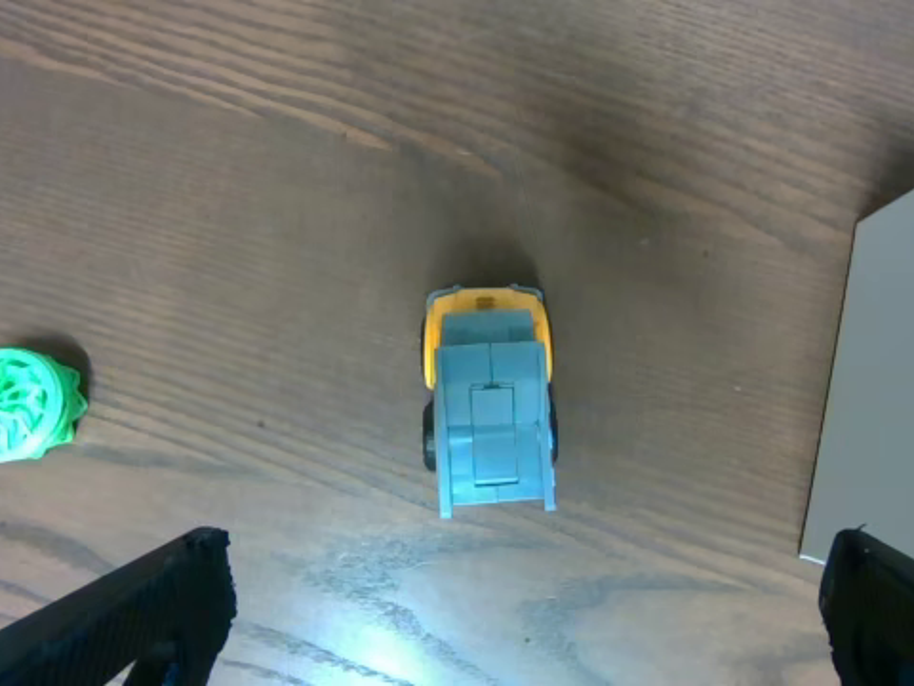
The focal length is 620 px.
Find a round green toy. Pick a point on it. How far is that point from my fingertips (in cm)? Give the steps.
Where the fingertips would meet: pixel (512, 563), depth: about 9.5 cm
Round green toy: pixel (12, 403), depth: about 27.7 cm
Ahead = object depth - fingertip depth = 27.7 - 9.5 = 18.2 cm
Right of the fingertips: about -22.9 cm
Down from the fingertips: about -0.7 cm
Total distance = sqrt(ahead^2 + right^2 + down^2) = sqrt(18.2^2 + (-22.9)^2 + (-0.7)^2) = 29.3 cm
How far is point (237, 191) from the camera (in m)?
0.328
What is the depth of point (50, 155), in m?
0.325
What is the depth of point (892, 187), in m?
0.352
